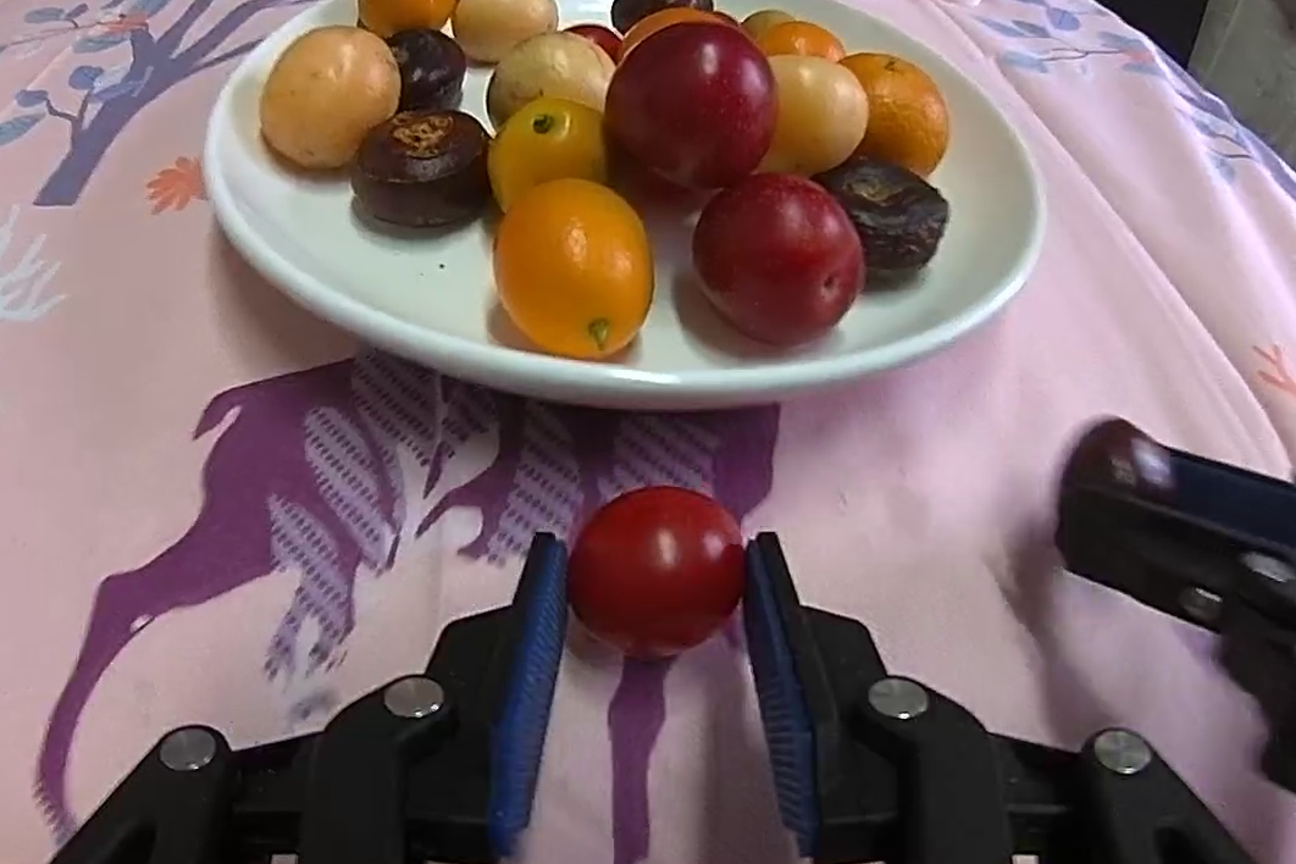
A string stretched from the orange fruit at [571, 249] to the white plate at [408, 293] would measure 0.053 m.
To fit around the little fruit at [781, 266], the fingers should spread 0.036 m.
